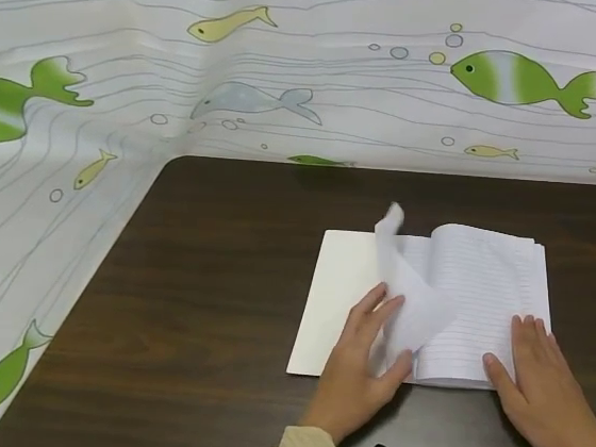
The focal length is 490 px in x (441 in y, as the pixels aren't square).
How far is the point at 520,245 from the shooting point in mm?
587

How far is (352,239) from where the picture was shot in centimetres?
64.2

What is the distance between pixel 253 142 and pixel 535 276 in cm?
44.7

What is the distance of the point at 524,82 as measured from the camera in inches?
19.50

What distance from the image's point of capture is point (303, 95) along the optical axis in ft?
2.073

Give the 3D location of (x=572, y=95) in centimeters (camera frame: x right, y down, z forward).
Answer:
(29.1, -15.6, 48.0)

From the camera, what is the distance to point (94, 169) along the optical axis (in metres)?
0.677

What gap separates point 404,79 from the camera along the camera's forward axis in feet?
1.847

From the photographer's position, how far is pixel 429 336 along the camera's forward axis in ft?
1.688

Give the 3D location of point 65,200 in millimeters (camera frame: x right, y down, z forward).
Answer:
(-255, -29, 649)

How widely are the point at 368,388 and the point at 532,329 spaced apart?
19.8cm

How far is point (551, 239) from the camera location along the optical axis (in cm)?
67.3

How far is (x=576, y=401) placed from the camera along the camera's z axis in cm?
41.7

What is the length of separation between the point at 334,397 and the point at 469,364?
142 millimetres

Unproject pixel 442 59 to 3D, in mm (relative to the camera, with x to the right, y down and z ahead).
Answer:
(157, -203, 526)

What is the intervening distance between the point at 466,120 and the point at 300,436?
16.60 inches

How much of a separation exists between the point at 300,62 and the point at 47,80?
266 mm
